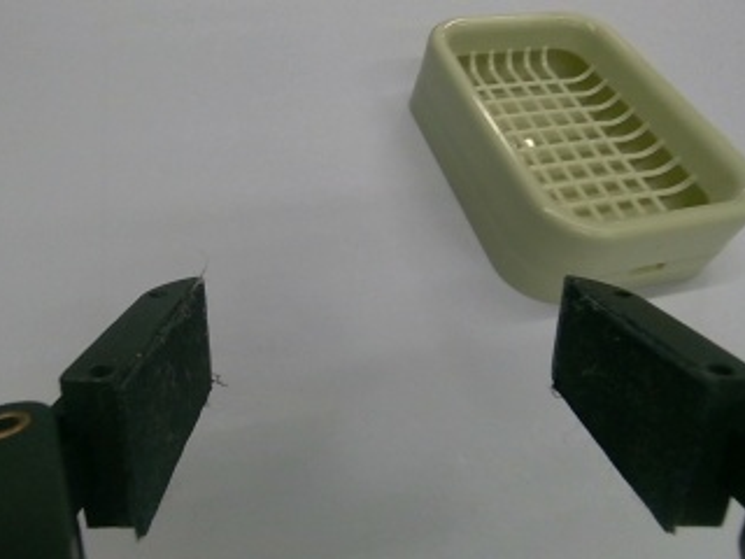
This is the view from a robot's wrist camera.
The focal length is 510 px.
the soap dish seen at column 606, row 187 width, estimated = 13.1 cm.
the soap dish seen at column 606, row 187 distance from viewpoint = 18.6 cm.
